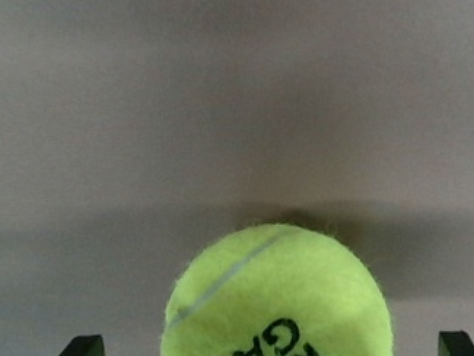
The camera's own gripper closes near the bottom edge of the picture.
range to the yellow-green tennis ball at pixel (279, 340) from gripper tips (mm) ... 24
